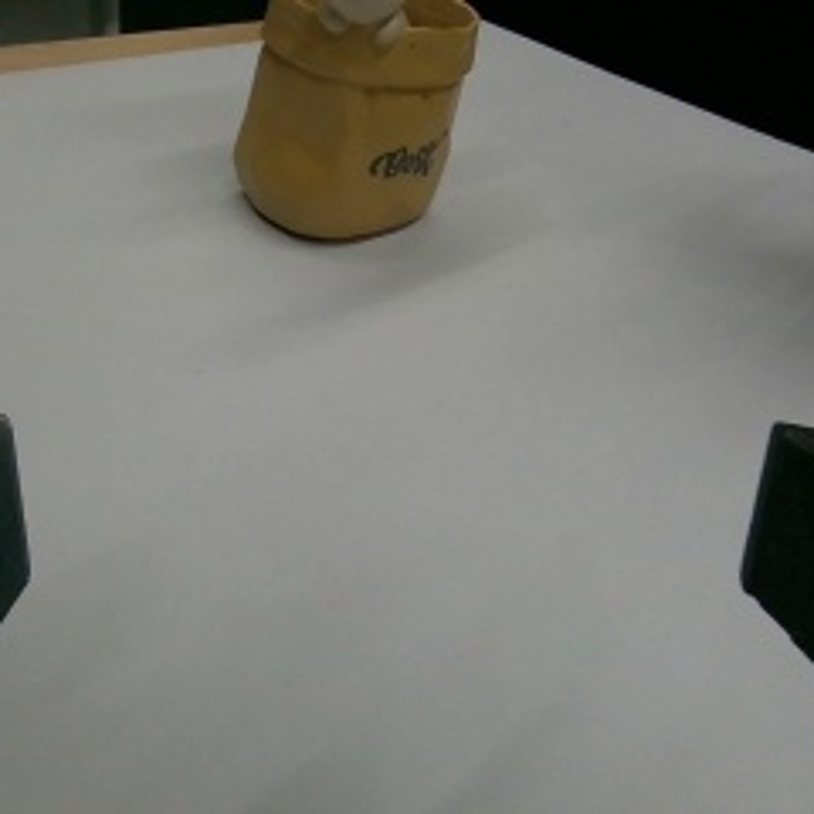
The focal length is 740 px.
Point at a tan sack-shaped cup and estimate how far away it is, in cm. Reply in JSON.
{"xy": [340, 150], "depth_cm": 25.7}
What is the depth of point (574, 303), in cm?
27.5
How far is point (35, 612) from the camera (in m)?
0.15
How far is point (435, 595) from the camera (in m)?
0.17
